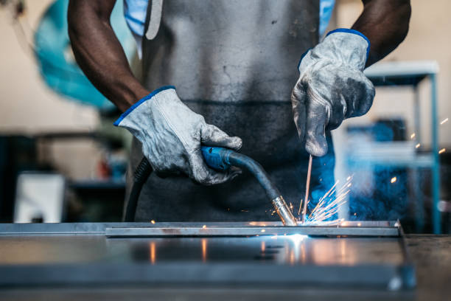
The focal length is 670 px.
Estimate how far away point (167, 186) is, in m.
1.406
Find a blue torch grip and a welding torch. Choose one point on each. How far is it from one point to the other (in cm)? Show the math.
Blue torch grip: at (217, 157), depth ~ 119.2 cm
Welding torch: at (217, 164), depth ~ 119.9 cm
Difference across the image ~ 1.2 cm
Depth difference = 119.9 - 119.2 = 0.7 cm
Straight-line distance = sqrt(difference across the image**2 + depth difference**2) = sqrt(1.2**2 + 0.7**2) = 1.4 cm
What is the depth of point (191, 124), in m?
1.198
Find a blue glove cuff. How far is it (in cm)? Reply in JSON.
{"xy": [141, 102], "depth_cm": 121.6}
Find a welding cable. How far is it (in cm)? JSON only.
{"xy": [137, 188], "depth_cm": 134.9}
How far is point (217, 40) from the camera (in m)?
1.365
